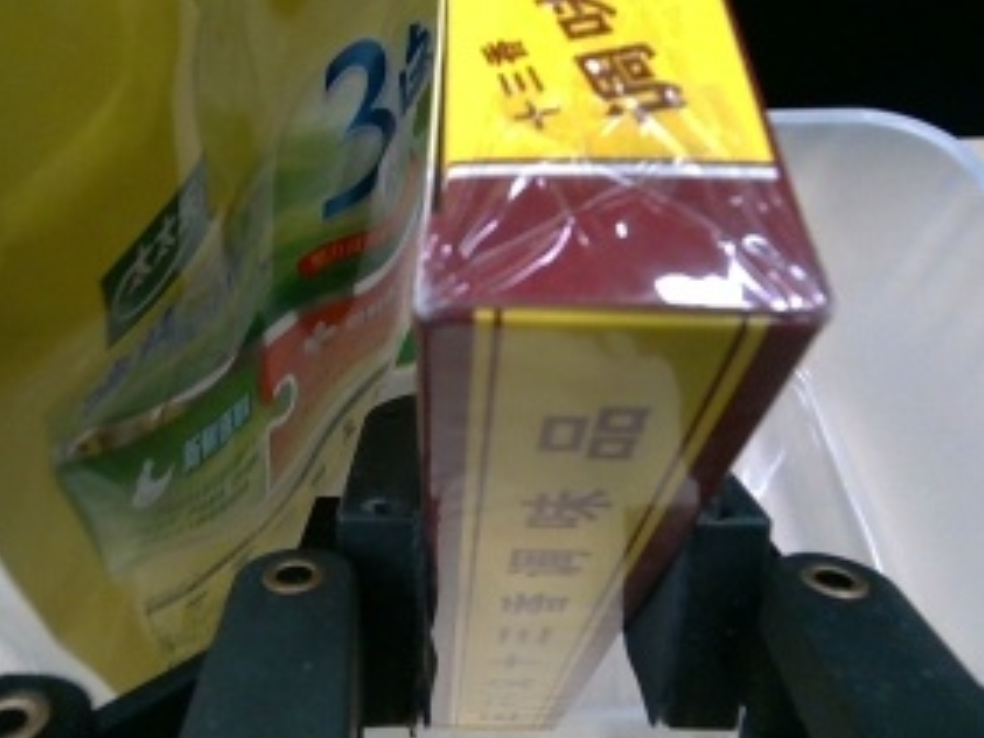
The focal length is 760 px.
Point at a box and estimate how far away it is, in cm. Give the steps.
Location: (600, 309)
Edges: (421, 353), (803, 353)
Span in pixels = 803 - 421 = 382 px
Actual span ~ 2.5 cm
Distance from the camera = focal length * actual span / span in pixels = 760 * 2.5 / 382 = 5.0 cm
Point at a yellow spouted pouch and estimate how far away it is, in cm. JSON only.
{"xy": [124, 204], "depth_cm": 6.1}
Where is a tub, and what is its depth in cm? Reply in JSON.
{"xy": [982, 414], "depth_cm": 19.0}
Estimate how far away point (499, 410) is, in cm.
5.4
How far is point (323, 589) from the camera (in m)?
0.07
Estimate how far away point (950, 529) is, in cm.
20.1
